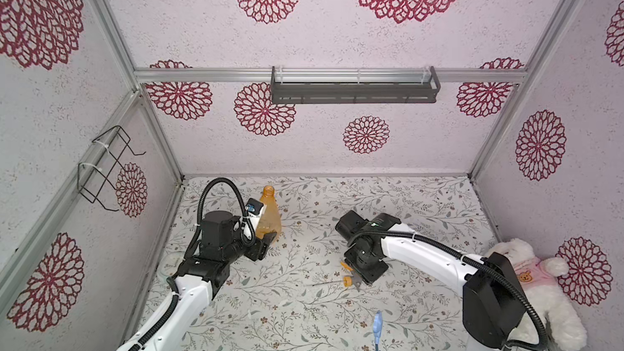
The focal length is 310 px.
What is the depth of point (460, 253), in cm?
53.1
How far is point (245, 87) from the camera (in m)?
0.993
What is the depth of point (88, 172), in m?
0.736
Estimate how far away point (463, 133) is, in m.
1.135
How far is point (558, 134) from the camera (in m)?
0.867
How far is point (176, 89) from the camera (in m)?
0.996
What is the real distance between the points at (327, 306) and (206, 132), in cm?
73.4
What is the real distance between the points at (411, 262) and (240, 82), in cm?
75.9
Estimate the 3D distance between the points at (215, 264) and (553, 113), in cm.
98.4
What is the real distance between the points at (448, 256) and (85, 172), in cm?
80.5
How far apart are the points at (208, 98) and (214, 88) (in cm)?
4.5
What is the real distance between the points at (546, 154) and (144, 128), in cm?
125.8
